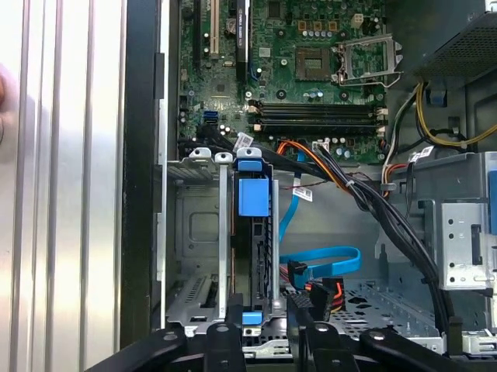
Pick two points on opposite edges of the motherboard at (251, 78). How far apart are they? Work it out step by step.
Real size ≈ 24.0 cm
Edges: (179, 77), (385, 82)
Size in pixels = √((385 - 179)² + (82 - 77)²) = 206 px
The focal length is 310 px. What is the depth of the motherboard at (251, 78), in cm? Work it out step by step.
Depth = focal length × real size / size in pixels = 310 × 24.0 / 206 = 36.1 cm
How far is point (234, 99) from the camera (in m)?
0.360
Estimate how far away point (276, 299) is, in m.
0.218
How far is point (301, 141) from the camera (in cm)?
33.4
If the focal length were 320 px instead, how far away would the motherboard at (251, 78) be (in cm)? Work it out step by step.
Depth = focal length × real size / size in pixels = 320 × 24.0 / 206 = 37.3 cm
